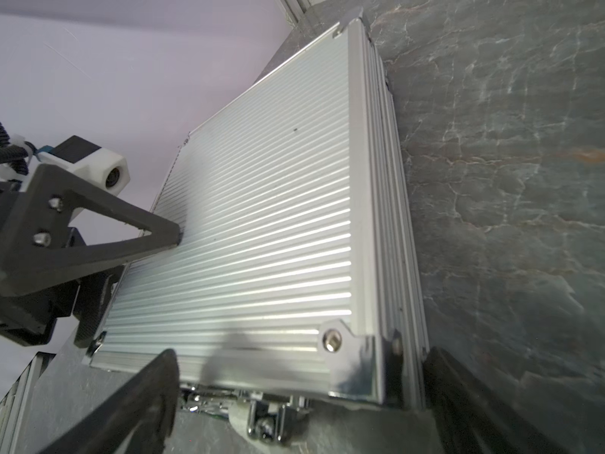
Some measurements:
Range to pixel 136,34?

Roughly 14.3 in from the viewpoint.

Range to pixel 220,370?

Roughly 3.9 in from the viewpoint.

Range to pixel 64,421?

Roughly 11.3 in from the viewpoint.

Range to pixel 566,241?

Roughly 4.0 in from the viewpoint.

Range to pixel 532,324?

Roughly 3.8 in from the viewpoint.

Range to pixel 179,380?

Roughly 3.9 in from the viewpoint.

